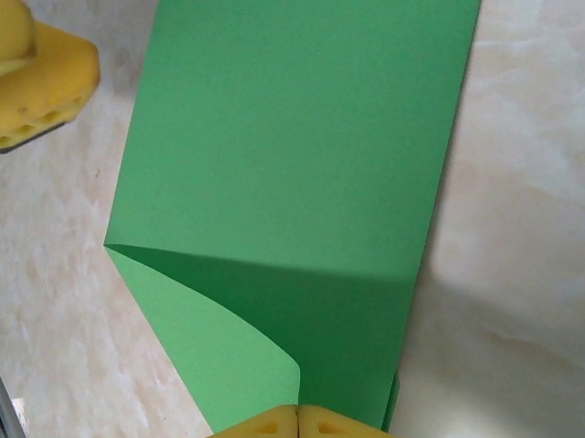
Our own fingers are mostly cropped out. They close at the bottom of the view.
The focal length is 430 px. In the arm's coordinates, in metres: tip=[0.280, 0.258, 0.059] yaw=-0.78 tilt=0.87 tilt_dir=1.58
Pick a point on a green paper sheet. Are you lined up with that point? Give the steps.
Green paper sheet: pixel (289, 133)
Where the gripper would land, going straight down: (390, 400)
Error right in the picture ≈ -0.022 m
Error up in the picture ≈ 0.081 m
Picture right, in the arm's axes = (cos(yaw), sin(yaw)) = (cos(-0.78), sin(-0.78)) = (0.711, -0.703)
Picture up, in the arm's axes = (-sin(yaw), cos(yaw)) = (0.703, 0.711)
Move = error right · picture right + error up · picture up = -0.022 · (0.711, -0.703) + 0.081 · (0.703, 0.711) = (0.041, 0.073) m
New position = tip + move = (0.280, 0.258) + (0.041, 0.073) = (0.321, 0.331) m
Distance to move = √(0.041² + 0.073²) = 0.084 m
Lined up (within 0.02 m)? 0.084 ≥ 0.02, so no
